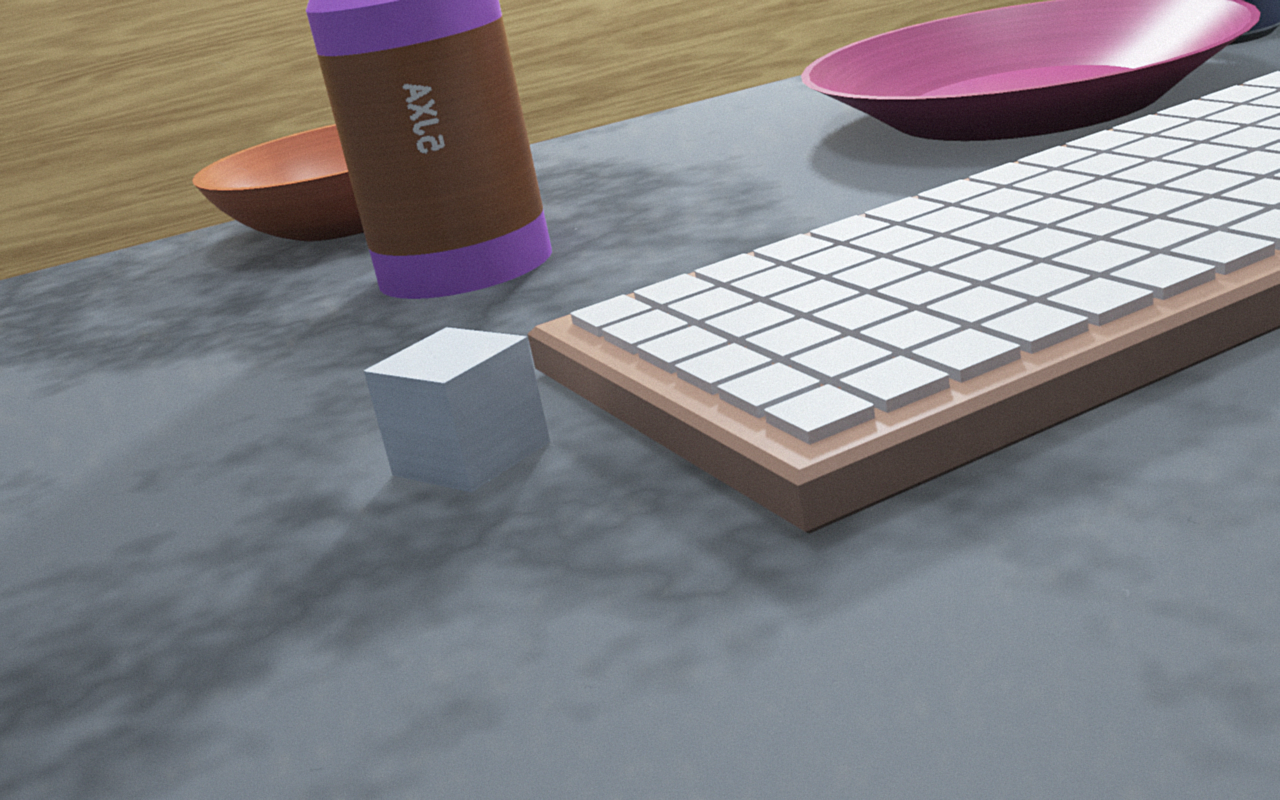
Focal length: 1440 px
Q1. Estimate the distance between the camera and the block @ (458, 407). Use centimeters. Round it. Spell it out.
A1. Thirty-two centimetres

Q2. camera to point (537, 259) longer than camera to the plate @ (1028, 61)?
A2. No

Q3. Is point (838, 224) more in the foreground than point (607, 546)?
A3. No

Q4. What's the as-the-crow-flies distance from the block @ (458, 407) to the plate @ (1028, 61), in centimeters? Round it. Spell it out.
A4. Thirty-eight centimetres

